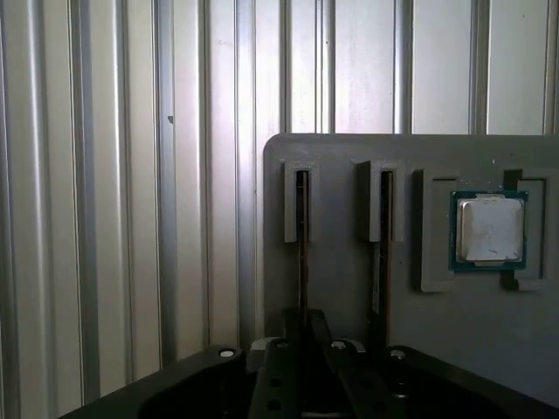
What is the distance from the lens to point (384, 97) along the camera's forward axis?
17.1 centimetres

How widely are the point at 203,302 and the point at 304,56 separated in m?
0.133

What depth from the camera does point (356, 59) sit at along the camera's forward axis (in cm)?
17.0

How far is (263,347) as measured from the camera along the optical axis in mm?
126

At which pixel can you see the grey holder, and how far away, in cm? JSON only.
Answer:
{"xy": [341, 157], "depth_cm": 16.3}

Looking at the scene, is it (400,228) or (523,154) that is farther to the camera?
(523,154)

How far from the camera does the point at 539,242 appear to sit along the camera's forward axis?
162 mm

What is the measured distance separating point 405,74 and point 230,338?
160 mm

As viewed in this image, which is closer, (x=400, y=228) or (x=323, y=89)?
(x=400, y=228)

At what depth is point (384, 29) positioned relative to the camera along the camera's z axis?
17.0 centimetres

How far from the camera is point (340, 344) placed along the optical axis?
11.8cm

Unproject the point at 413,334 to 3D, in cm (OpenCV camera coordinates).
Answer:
(6.6, 6.0, 17.0)

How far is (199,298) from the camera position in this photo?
0.571 feet

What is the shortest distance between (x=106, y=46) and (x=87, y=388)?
0.172m

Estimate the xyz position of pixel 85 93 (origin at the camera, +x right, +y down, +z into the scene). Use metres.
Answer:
(-0.095, -0.059, 0.167)

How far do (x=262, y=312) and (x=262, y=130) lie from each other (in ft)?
0.298

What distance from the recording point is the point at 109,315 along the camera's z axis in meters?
0.173

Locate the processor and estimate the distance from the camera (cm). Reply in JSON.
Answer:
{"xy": [489, 229], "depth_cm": 15.7}
